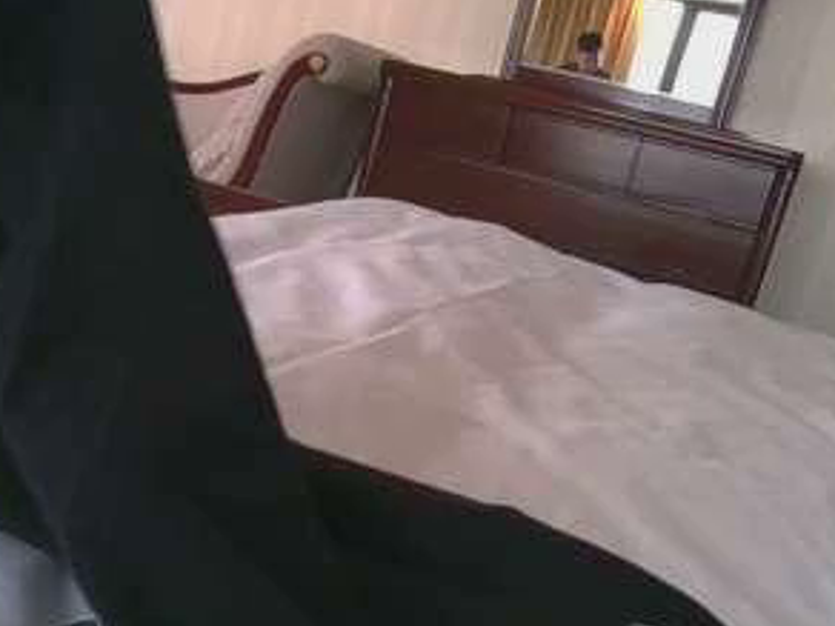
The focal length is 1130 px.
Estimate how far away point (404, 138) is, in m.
3.189
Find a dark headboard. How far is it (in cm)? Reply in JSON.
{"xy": [644, 195], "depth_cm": 295.7}
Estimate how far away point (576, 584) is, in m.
0.396
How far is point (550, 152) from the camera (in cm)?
303.3
